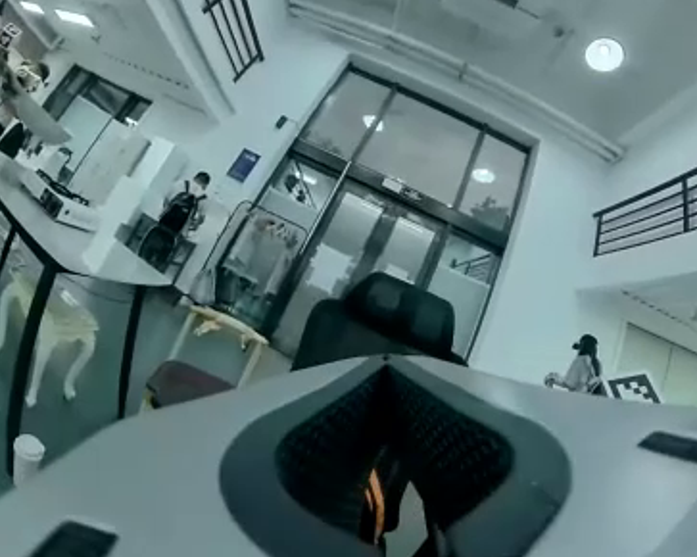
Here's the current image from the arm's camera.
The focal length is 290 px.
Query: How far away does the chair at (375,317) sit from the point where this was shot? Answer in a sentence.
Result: The camera is 0.92 meters from the chair at (375,317).
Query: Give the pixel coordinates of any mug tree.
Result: I don't see any mug tree in this image.
